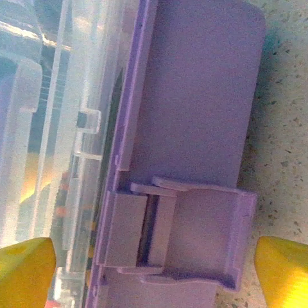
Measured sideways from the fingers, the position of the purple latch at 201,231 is 2 cm to the right.
